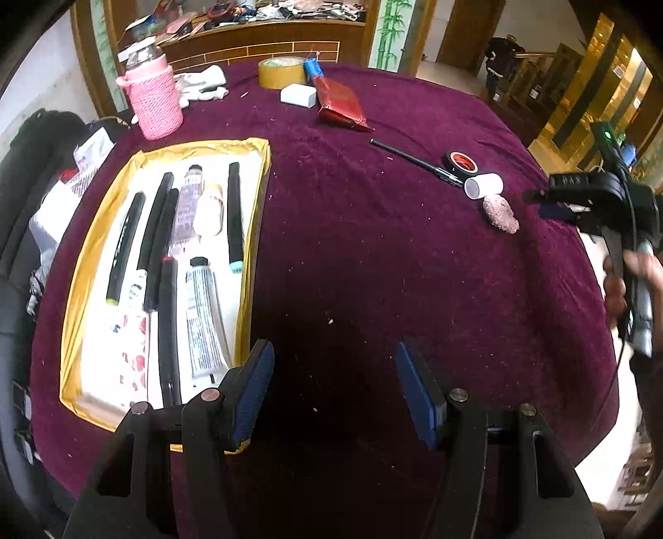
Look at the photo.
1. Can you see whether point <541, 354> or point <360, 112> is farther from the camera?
point <360, 112>
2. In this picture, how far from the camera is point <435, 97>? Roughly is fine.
about 44 centimeters
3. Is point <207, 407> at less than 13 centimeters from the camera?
yes
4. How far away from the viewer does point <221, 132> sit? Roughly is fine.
about 30 centimeters
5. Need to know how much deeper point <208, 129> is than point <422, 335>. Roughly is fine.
about 10 centimeters
